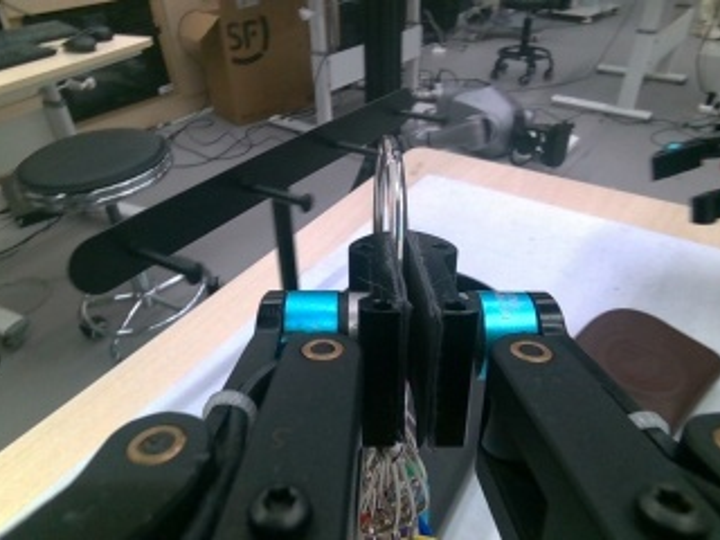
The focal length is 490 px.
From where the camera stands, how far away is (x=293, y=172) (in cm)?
26.4

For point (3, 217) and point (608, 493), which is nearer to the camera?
point (608, 493)

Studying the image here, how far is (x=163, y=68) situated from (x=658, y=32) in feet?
8.021

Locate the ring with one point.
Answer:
(390,187)

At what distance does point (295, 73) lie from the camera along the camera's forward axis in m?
2.537

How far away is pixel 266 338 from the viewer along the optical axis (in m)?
0.086

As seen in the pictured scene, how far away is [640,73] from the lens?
236.3 centimetres

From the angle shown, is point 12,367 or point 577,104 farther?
point 577,104

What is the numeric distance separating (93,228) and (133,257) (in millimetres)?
1805

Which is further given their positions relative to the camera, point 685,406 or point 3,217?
point 3,217

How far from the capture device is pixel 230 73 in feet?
7.738

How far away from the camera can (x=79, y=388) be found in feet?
3.835

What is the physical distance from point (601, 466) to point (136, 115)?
279.4 cm

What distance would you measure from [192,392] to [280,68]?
2.404m

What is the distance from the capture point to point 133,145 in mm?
1065

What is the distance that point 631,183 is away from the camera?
1.944 m

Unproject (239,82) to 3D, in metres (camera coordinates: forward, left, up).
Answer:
(2.407, 0.596, 0.931)

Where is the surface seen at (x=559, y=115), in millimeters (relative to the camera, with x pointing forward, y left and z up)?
(2509, -1023, 793)
